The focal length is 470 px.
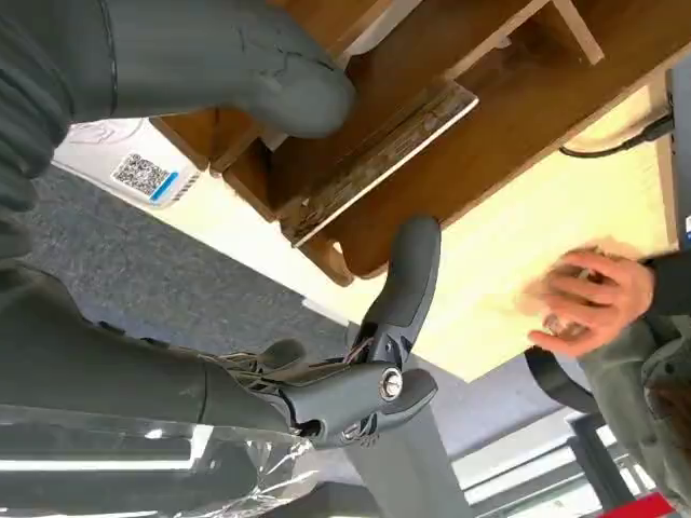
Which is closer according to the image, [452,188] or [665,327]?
[452,188]

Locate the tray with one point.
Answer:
(457,130)

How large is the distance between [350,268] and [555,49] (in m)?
0.096

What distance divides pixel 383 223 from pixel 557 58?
0.245ft

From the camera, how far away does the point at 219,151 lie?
0.145 m

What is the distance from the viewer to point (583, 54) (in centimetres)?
12.9

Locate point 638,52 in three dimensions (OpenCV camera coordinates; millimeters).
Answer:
(80, -57, 126)

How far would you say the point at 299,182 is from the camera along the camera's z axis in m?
0.153

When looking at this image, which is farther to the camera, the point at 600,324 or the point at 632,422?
the point at 632,422

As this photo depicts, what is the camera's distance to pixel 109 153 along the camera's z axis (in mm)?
224

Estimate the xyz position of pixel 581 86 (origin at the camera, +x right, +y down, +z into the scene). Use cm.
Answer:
(6.8, -5.0, 13.3)

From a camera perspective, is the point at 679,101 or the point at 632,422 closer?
the point at 679,101

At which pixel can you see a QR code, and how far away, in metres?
(126, 166), 0.231 metres

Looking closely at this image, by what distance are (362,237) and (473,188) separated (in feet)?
0.139

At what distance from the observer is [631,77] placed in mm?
125

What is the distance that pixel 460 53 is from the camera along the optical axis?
0.131 metres

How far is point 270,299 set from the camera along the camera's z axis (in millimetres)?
1546

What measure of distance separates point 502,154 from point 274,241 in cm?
21.4

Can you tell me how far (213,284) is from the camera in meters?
1.433
